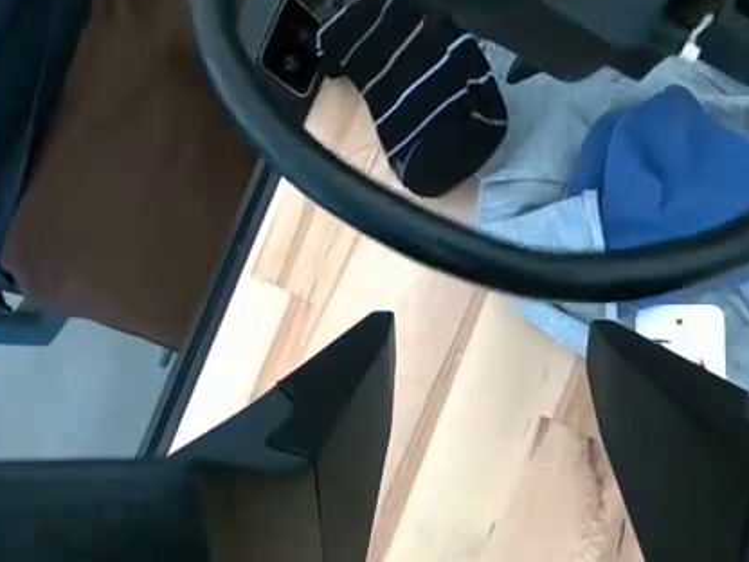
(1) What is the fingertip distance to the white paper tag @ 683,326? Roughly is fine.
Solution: Roughly 6 inches
